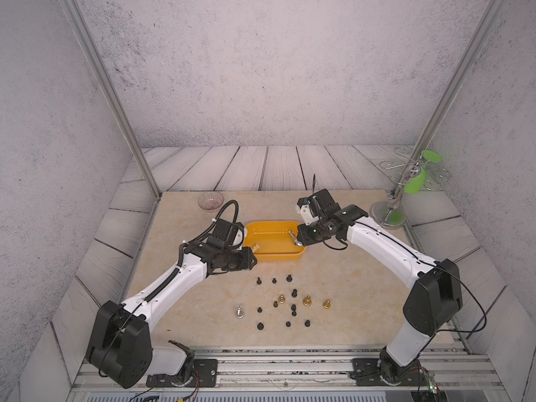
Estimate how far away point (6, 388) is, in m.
0.540
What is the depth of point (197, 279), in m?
0.563
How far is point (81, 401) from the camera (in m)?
0.708
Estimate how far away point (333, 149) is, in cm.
109.8
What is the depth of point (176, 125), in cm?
100.8
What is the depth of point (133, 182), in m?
1.072
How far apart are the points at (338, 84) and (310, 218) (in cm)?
50.0
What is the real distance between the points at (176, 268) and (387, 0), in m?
0.917
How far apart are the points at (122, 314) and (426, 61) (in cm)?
110.7
